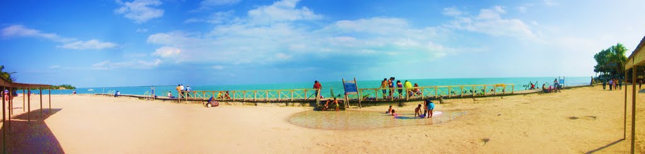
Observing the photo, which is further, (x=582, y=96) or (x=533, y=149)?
(x=582, y=96)

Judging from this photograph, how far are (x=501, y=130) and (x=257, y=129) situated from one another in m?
8.69

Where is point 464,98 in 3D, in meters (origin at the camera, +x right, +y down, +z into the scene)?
(10.61, 1.58, 22.45)

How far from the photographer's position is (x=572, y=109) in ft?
43.9

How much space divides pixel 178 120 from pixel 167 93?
24.6 metres

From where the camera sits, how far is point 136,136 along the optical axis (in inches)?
391

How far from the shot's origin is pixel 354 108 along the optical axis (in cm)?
2034

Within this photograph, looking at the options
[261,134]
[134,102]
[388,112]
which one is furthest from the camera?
[134,102]

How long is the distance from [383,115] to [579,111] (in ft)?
27.5

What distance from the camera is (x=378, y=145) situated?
8828mm

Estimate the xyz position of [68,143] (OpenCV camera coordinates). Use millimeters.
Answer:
(-7488, 1958, 8859)

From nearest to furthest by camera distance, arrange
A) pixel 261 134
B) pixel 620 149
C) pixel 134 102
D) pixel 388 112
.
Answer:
1. pixel 620 149
2. pixel 261 134
3. pixel 388 112
4. pixel 134 102

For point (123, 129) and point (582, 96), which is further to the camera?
point (582, 96)

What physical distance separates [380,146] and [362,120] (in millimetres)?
6157

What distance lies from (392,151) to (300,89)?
49.1 feet

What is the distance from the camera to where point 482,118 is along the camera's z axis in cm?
1327

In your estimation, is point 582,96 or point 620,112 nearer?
point 620,112

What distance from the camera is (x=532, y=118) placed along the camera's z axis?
38.9ft

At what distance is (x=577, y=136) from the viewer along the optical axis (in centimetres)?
853

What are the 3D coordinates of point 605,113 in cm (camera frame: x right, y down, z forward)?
(1094, 140, 1165)

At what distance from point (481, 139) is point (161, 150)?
30.3ft

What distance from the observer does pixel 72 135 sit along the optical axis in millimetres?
10055

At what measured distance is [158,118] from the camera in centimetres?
1435
